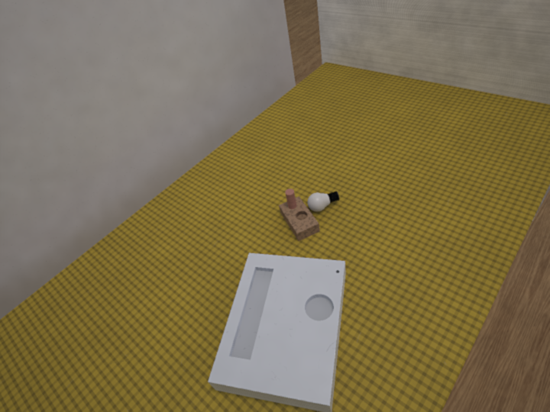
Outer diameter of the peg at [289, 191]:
1.4 cm
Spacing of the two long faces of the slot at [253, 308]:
2.7 cm
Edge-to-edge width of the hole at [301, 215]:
1.9 cm
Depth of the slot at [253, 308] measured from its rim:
0.8 cm
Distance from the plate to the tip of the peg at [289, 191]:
3.3 cm
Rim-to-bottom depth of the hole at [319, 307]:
0.8 cm
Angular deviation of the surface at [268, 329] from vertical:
90°
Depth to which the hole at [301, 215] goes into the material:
0.8 cm
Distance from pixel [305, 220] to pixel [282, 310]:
15.9 cm
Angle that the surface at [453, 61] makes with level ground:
90°
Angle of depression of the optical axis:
46°
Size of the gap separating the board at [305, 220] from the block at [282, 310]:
5.0 cm
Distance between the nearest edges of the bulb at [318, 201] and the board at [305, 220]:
0.5 cm
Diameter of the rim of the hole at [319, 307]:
3.6 cm
